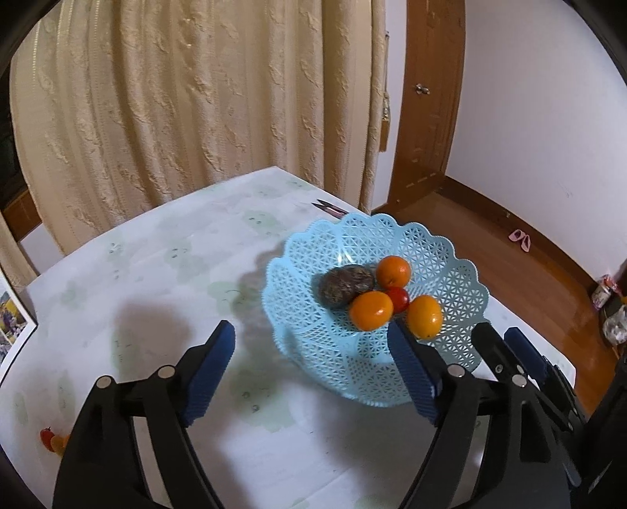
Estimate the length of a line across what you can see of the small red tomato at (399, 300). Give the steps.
True size ≈ 2.6 cm
Endpoints: (394, 287), (404, 311)
Size in the image = √((404 - 394)² + (311 - 287)²) = 26 px
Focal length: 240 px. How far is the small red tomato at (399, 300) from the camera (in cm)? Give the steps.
Depth = focal length × true size / size in the image = 240 × 2.6 / 26 = 24.0 cm
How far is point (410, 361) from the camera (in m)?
0.085
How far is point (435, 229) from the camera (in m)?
1.651
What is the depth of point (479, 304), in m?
0.191
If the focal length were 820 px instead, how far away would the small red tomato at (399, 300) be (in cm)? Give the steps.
Depth = focal length × true size / size in the image = 820 × 2.6 / 26 = 82.0 cm
